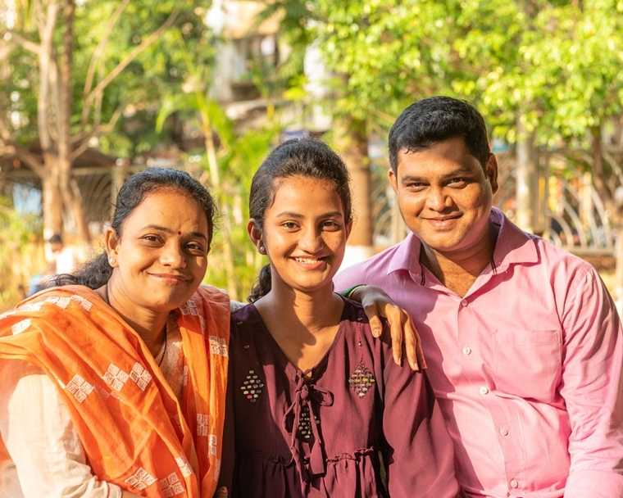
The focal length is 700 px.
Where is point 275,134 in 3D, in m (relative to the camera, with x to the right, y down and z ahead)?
(-0.42, -1.32, 8.03)

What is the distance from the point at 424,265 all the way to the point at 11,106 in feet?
48.5

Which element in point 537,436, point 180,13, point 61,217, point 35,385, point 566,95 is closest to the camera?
point 35,385

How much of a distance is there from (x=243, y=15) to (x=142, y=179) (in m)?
22.2

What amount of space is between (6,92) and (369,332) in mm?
14643

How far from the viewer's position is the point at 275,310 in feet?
8.37

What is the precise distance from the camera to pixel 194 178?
2.56 m

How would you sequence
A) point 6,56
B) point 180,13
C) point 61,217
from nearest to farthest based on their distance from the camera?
point 61,217 < point 6,56 < point 180,13

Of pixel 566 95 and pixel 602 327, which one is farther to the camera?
pixel 566 95

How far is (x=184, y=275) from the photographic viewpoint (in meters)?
2.25

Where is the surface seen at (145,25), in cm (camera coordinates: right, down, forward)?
(-403, -542, 1692)

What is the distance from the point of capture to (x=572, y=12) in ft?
23.4

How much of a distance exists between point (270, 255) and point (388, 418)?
27.2 inches

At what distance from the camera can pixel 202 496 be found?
2.23 metres

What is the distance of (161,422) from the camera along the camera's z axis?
2.15 metres

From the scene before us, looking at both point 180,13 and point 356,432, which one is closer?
point 356,432

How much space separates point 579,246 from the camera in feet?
35.1

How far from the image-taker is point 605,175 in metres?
9.23

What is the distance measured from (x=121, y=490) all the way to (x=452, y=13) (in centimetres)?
639

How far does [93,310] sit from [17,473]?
0.52 meters

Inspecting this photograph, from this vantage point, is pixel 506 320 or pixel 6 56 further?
pixel 6 56

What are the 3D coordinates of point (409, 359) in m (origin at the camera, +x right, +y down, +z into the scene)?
(0.33, 0.37, 2.33)

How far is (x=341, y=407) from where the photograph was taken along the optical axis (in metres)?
2.34
